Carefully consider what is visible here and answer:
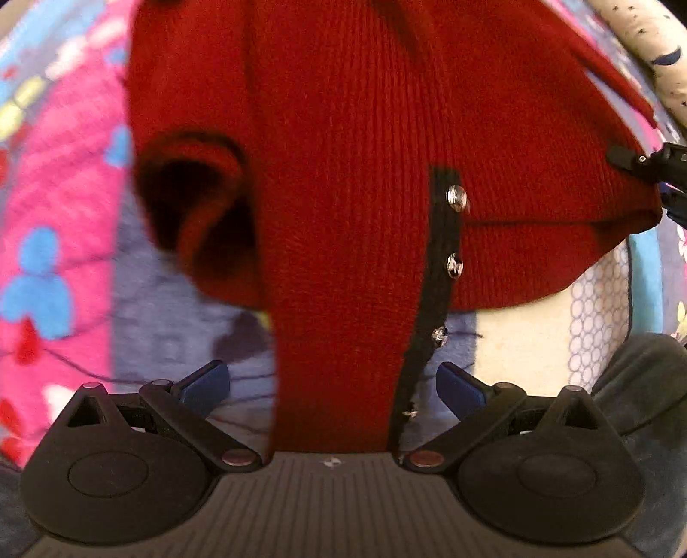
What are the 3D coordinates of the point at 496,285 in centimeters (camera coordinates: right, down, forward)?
(9.3, -0.1, 16.8)

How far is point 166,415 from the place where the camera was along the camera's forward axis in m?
0.072

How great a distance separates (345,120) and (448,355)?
133 millimetres

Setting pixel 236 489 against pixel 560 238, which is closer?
pixel 236 489

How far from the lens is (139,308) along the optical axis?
15.0cm

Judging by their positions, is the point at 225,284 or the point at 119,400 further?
the point at 225,284

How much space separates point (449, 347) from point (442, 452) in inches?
4.57

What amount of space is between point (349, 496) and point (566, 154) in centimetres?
22.3

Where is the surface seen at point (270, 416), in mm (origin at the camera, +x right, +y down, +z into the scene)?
(-33, 68, 155)

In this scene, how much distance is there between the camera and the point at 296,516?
44mm

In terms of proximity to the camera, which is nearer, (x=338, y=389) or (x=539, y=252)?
(x=338, y=389)

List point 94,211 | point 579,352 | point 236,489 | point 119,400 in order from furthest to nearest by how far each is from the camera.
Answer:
point 579,352, point 94,211, point 119,400, point 236,489

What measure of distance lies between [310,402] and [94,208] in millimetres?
171

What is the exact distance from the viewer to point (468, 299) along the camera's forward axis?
0.167 meters

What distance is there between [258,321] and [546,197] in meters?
0.184

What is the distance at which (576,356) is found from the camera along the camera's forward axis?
0.610ft

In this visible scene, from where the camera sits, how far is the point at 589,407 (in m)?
0.067

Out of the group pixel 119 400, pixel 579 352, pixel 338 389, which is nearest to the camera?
pixel 119 400

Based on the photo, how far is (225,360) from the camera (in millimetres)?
154

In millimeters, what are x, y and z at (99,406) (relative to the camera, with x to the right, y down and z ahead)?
(-67, 34, 68)

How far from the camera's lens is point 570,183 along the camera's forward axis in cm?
15.9

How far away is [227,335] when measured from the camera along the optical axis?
0.511ft

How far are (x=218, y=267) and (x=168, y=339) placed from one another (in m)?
0.049
